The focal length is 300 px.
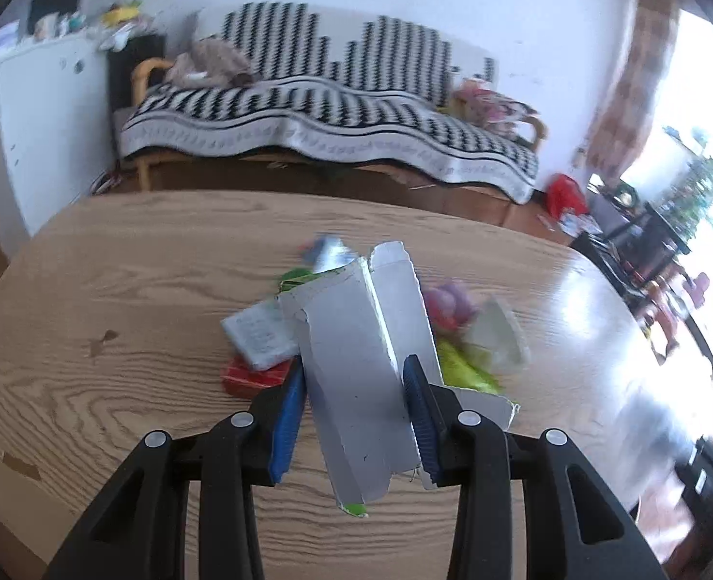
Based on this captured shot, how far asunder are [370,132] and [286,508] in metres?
1.008

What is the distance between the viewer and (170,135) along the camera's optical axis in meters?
0.781

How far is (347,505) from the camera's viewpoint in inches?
4.19

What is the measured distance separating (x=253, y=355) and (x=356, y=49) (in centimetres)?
150.5

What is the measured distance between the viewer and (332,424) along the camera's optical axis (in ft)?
0.353

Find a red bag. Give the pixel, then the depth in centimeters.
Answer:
[565, 195], 187.7 centimeters

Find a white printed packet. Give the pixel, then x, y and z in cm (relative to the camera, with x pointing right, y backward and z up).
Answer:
(260, 334), at (-7.7, -22.7, -3.5)

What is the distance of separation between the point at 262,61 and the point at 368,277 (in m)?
1.490

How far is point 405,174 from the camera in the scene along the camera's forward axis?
3.365ft

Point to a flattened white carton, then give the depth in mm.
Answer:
[361, 363], 110 mm

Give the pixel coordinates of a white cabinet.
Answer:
[37, 120]

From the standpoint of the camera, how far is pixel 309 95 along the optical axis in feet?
2.920

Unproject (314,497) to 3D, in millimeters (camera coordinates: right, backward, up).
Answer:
(-31, -182, -155)

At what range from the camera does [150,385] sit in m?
0.208

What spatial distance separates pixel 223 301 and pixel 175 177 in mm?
1398

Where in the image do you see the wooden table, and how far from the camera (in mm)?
(134, 314), 250 mm

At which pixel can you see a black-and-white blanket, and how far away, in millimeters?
[332,116], 867 millimeters

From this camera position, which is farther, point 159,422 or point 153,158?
point 153,158

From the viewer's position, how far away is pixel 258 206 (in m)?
0.416

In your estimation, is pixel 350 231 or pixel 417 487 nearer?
pixel 417 487

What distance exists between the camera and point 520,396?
27.7 centimetres

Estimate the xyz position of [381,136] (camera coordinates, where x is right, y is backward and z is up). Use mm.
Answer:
(87, -917, 519)

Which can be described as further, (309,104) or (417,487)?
(309,104)
